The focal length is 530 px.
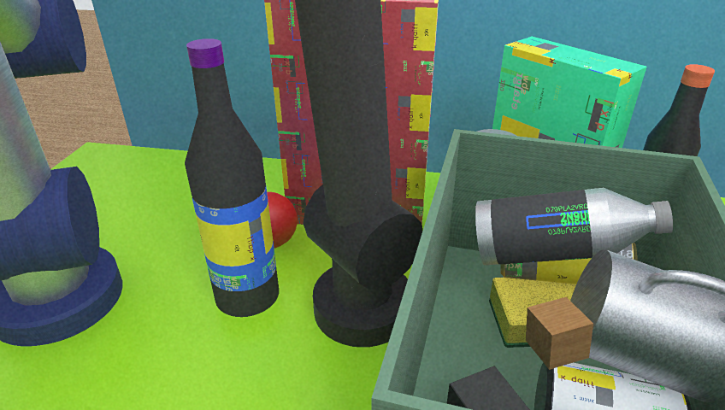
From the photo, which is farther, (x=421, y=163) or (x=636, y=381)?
(x=421, y=163)

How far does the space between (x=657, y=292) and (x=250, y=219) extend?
367mm

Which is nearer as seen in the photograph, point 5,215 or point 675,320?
point 675,320

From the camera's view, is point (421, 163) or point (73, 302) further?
point (421, 163)

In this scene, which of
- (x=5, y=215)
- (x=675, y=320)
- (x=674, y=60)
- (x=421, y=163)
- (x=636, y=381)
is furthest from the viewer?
(x=674, y=60)

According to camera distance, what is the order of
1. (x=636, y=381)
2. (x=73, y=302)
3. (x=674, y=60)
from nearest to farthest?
(x=636, y=381), (x=73, y=302), (x=674, y=60)

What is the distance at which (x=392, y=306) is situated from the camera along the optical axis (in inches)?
22.37

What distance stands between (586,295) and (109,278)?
1.664 ft

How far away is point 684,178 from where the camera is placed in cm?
57.0

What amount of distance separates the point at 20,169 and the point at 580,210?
528 millimetres

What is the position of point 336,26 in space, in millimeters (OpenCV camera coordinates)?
(-19, -130, 385)

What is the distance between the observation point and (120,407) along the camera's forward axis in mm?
506

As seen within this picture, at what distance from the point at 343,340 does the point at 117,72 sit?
0.773 m

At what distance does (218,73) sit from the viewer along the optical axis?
1.550ft

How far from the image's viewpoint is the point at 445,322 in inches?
23.29

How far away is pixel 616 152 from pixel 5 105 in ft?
1.987

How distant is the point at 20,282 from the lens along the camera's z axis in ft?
1.818

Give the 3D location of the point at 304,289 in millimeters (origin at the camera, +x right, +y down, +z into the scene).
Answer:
(-70, 103, 641)

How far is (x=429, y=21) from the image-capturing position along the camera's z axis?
0.570 metres

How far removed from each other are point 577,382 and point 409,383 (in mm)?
139

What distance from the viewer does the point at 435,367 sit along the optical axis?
0.540 meters

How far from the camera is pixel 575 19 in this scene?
831 millimetres

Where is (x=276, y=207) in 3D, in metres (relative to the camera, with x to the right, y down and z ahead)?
(-0.109, 0.003, 0.671)
